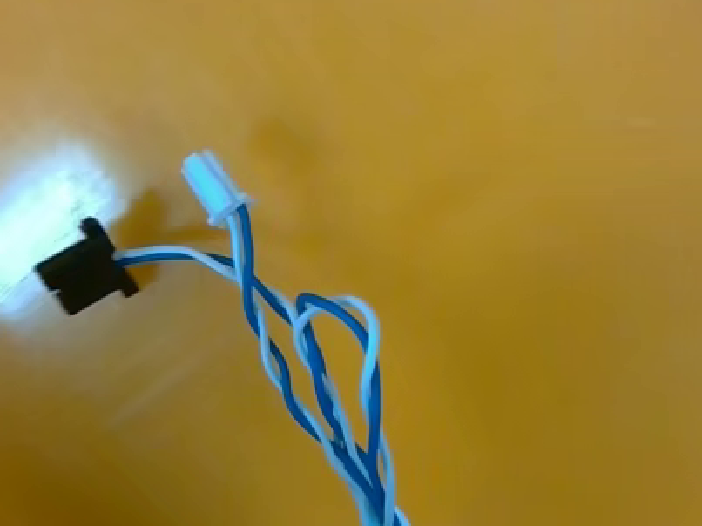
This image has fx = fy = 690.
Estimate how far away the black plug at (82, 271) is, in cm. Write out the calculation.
True size ≈ 1.0 cm
Edge pixels: (51, 290), (113, 254)
Size in pixels = √((113 − 51)² + (290 − 254)²) = 72 px
Distance from the camera = focal length × true size ÷ size in pixels = 690 × 1.0 ÷ 72 = 9.6 cm
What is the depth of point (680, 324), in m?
0.107
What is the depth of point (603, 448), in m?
0.116
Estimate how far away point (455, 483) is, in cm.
11.9
